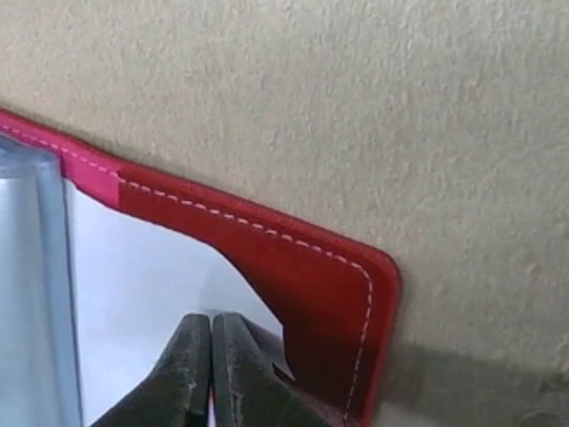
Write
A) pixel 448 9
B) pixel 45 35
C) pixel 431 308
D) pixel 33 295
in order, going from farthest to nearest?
1. pixel 33 295
2. pixel 45 35
3. pixel 431 308
4. pixel 448 9

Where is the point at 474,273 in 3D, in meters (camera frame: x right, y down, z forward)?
(0.029, 0.009, 0.120)

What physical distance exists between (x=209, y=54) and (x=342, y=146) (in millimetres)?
28

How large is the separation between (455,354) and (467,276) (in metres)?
0.015

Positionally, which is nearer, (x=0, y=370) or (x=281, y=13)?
(x=281, y=13)

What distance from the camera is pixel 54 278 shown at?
0.555 feet

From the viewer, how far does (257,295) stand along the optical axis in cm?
14.1

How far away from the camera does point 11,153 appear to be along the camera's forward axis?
15.9 centimetres

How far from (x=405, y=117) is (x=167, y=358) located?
0.051 metres

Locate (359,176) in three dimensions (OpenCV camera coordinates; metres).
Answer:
(0.012, -0.006, 0.124)

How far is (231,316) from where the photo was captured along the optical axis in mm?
140

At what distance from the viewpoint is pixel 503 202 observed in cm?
11.3

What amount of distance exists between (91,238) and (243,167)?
0.146ft

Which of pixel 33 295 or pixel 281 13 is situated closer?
pixel 281 13

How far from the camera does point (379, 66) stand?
11.5 cm

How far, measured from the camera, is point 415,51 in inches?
4.36

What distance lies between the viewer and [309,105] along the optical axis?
4.87 inches

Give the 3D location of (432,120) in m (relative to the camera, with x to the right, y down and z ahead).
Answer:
(0.021, -0.013, 0.114)

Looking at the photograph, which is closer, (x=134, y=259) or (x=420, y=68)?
(x=420, y=68)

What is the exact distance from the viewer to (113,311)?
0.167 meters

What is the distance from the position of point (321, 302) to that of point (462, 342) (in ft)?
0.081

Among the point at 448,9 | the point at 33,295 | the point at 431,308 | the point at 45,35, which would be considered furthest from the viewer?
the point at 33,295
